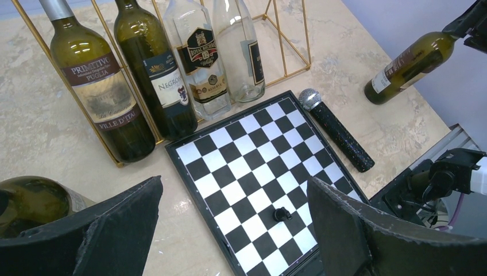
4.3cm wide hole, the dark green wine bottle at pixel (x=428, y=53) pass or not No
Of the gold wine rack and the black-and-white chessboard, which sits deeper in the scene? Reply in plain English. The gold wine rack is the farther one.
